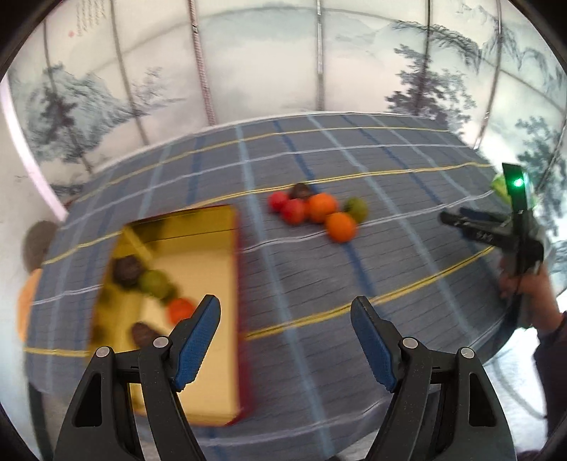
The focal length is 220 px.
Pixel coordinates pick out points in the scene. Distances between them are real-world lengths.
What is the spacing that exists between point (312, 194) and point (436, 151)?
428mm

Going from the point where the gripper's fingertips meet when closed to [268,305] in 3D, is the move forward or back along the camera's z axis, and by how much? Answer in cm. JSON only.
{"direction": "forward", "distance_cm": 9.6}

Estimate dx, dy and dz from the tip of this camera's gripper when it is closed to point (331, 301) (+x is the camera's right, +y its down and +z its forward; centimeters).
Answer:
(5.1, 3.1, 9.4)

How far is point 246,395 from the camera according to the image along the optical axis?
0.166m

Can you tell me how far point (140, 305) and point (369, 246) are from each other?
306 mm

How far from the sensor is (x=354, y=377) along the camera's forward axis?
17.1 cm

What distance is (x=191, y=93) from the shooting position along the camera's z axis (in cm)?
73.0

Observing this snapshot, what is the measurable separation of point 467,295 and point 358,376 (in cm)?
18.5

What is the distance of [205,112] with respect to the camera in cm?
80.5

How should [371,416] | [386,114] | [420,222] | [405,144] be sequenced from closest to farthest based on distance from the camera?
[371,416]
[420,222]
[405,144]
[386,114]

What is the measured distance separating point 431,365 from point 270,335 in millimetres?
172

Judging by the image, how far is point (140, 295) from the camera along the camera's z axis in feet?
0.774

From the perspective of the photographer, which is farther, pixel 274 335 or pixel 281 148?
pixel 281 148

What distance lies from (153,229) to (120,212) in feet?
0.565

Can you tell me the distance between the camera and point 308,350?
0.193 meters

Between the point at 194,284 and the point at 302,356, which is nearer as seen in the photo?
the point at 302,356

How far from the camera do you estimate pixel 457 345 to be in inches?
6.71

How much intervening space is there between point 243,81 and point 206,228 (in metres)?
0.781

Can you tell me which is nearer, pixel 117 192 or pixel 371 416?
pixel 371 416

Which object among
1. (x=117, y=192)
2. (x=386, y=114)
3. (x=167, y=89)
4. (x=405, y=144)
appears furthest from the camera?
(x=167, y=89)

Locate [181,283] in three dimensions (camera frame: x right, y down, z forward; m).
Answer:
(-0.129, 0.053, 0.247)

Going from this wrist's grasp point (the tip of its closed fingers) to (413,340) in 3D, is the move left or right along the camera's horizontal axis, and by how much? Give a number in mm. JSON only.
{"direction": "right", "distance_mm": 52}

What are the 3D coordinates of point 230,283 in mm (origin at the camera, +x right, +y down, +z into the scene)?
(-63, 50, 246)

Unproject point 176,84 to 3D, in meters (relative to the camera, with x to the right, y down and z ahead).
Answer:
(-0.481, -0.690, 0.696)

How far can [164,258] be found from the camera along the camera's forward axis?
271mm

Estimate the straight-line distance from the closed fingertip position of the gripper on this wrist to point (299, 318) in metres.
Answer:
0.097

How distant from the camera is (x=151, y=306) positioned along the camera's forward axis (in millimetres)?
227
